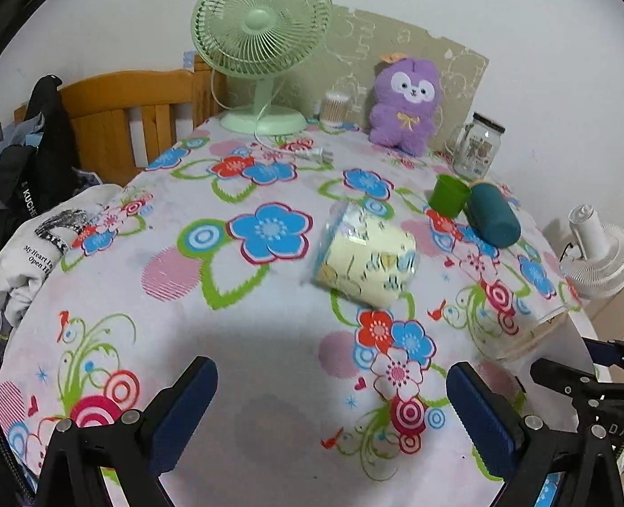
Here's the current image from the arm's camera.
> Depth reading at the yellow cup at (366, 261) in cm? Reply in plain English.
The distance between the camera and the yellow cup at (366, 261) comes out to 18.3 cm.
> Depth reading at point (546, 277) in cm? Reply in plain English.
The distance between the camera and point (546, 277) comes out to 30.4 cm.
> Depth reading at point (460, 174) in cm? Reply in plain English.
The distance between the camera and point (460, 174) comes out to 49.2 cm.
> Depth reading at point (185, 195) in cm? Reply in plain English.
The distance between the camera and point (185, 195) comes out to 29.7 cm.
> Depth reading at point (441, 202) in cm? Reply in plain English.
The distance between the camera and point (441, 202) comes out to 34.7 cm.
